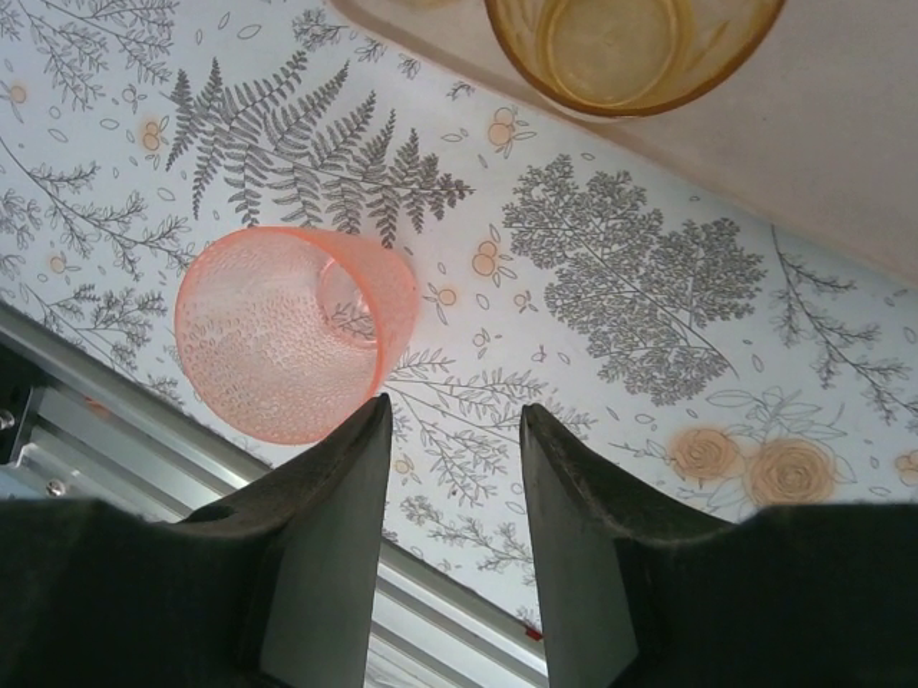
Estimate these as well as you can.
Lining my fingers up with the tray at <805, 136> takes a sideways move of 6 in right.
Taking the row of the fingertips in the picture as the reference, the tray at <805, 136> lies above it.
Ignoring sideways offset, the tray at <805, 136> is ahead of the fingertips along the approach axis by 5 in.
